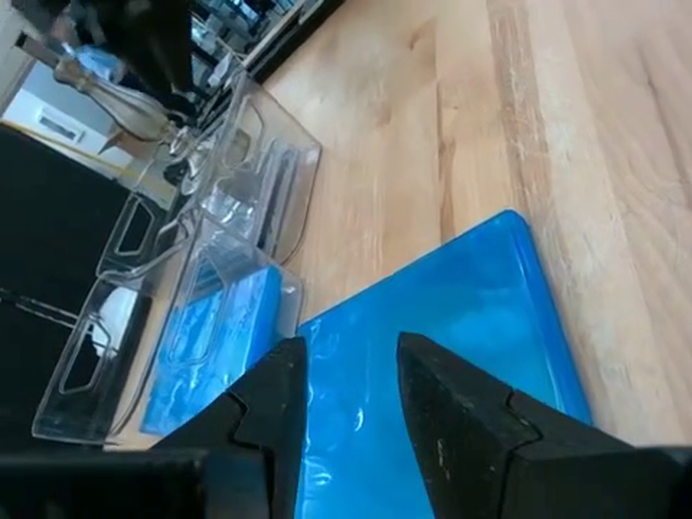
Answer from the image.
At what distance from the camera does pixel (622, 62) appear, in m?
about 0.262 metres
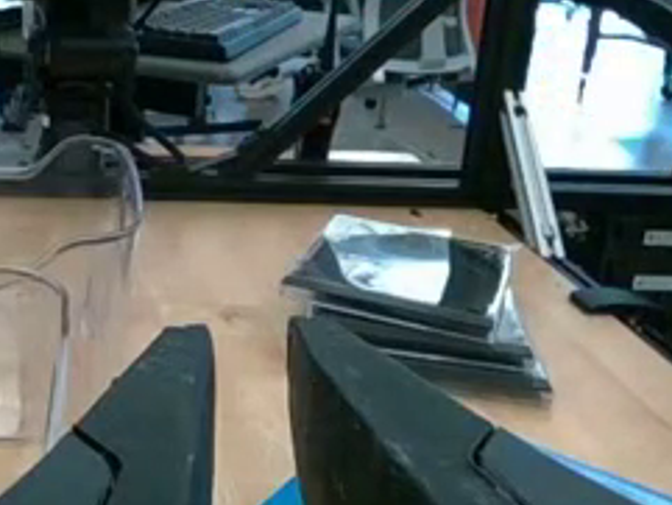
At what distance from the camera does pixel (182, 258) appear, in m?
about 0.632 metres
